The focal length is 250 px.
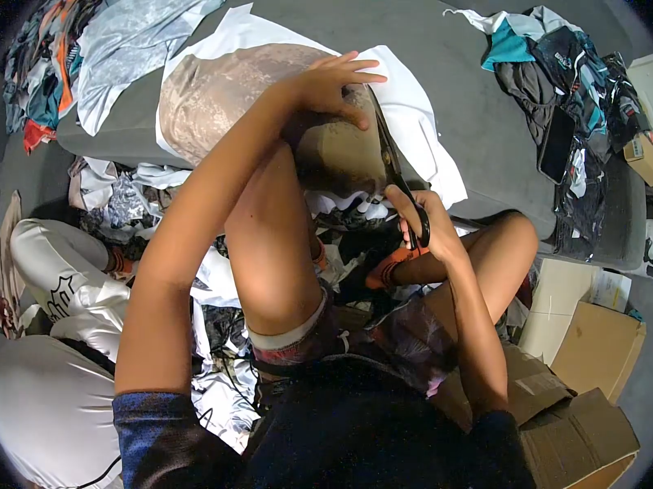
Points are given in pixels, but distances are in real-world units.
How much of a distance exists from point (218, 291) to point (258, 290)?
37.7cm

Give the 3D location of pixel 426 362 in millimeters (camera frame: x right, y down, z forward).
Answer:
(178, 211, 386)

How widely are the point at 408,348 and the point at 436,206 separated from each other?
0.850 ft

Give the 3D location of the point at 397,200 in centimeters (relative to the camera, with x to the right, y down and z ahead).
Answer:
(8.2, -5.2, 28.3)

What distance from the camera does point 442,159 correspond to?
1.093ft

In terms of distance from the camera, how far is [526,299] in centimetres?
74.8

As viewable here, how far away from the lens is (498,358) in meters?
0.26

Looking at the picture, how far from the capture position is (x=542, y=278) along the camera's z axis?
0.83 metres

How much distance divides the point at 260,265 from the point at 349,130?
0.716ft

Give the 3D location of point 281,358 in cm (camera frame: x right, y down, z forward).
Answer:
(-6.7, 16.7, 33.8)

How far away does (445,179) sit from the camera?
347 mm

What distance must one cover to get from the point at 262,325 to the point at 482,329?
297 millimetres

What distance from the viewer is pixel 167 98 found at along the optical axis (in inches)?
11.56

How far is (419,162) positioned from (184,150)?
1.225 ft

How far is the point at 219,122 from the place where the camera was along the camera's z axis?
0.32 metres

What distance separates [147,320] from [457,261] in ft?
1.09

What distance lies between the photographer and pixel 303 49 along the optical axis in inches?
12.28

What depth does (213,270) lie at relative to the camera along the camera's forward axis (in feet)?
1.95
